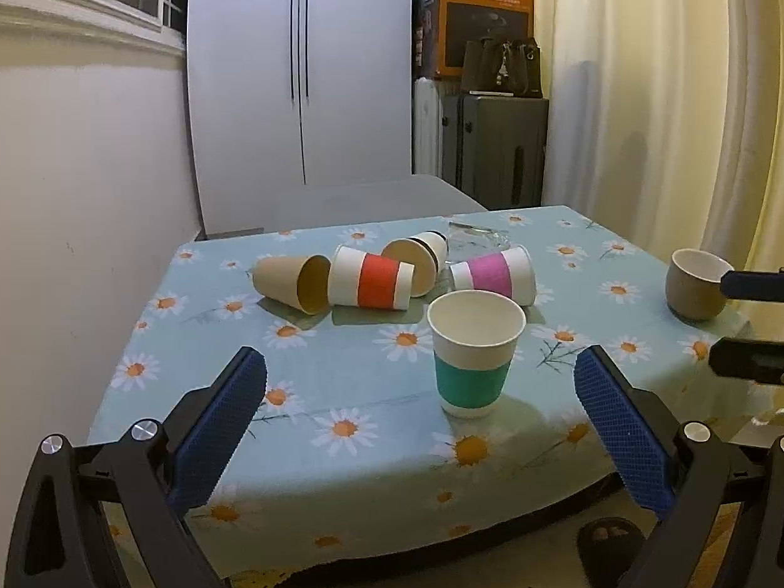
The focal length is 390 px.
> In the real world, how wide is the green-banded cup at x=474, y=353? Give it in m. Round it. Just the number.
0.06
> distance from camera to the table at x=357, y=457? Give it in m. Round it. Just the number.
0.26
> Is the red-banded cup at x=371, y=277 or the green-banded cup at x=474, y=353 the nearer one?
green-banded cup
